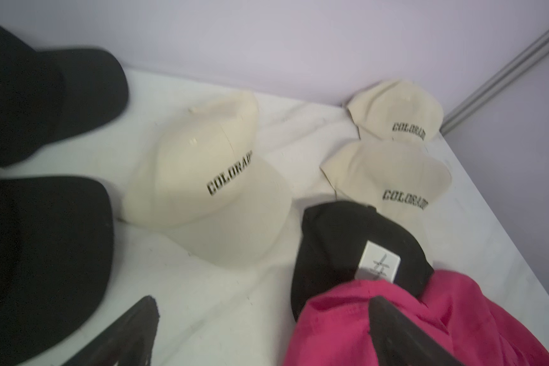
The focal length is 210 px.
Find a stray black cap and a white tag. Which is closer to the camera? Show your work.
Stray black cap: pixel (40, 224), depth ≈ 22.3 cm
White tag: pixel (379, 263), depth ≈ 27.2 cm
Depths: 22.3 < 27.2
Answer: stray black cap
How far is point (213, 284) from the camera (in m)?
0.255
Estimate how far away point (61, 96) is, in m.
0.303
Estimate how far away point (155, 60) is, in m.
0.407
